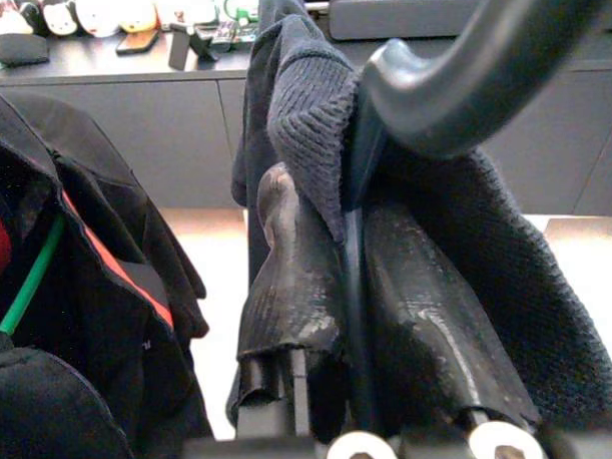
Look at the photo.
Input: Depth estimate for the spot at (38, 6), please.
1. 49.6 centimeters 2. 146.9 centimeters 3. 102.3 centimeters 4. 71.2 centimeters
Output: 3.
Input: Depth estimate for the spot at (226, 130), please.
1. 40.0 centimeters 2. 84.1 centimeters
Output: 2.
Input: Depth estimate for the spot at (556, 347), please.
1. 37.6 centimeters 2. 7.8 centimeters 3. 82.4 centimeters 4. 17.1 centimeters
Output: 2.
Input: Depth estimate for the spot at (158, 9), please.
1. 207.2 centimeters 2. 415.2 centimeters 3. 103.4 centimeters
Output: 3.
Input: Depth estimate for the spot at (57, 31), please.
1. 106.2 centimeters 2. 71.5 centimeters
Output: 1.
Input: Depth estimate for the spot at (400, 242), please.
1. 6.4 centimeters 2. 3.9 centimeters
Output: 1.
